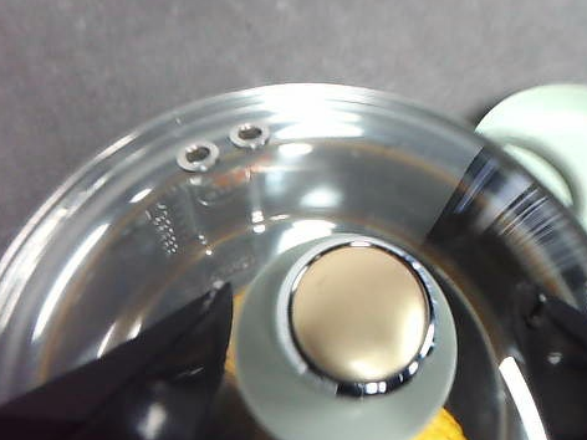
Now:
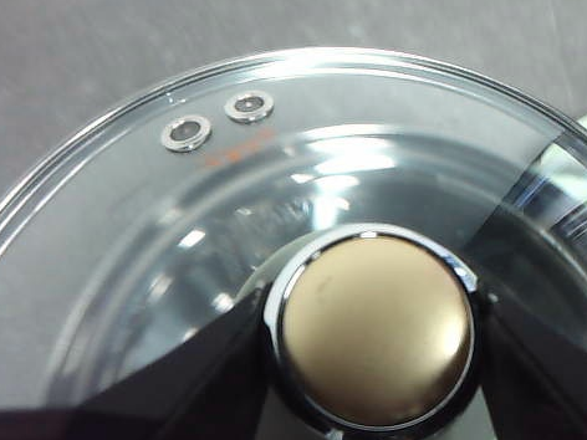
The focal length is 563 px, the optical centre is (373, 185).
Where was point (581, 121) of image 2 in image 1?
[505, 99]
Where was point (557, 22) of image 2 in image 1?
[480, 6]
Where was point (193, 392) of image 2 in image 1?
on the gripper
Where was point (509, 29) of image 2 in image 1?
[435, 10]
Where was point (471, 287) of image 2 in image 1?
moved
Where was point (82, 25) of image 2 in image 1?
out of view
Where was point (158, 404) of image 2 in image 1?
on the gripper
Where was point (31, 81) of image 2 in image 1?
out of view
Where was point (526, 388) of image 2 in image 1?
on the gripper
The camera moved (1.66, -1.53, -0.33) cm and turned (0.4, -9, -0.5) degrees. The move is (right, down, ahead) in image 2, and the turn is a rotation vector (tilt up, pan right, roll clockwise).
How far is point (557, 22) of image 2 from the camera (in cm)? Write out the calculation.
In image 1: (480, 6)
Lens distortion: small
With the camera's turn undone = (480, 6) rotated by (-0.4, 9, 0.5) degrees = (577, 4)
Disparity in x = 577 - 557 = 20 px
Pixels from centre = 577 - 373 = 204 px
Depth = (focal length * move right - pixels from centre * move ahead) / disparity = (563 * 1.66 - 204 * (-0.33)) / 20 = (934.58 - (-67.32)) / 20 = 1001.9 / 20 = 50.1 cm
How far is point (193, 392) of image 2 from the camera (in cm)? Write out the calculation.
In image 1: it moves with the camera, so can't triangulate
Depth by eye: about 8.7 cm
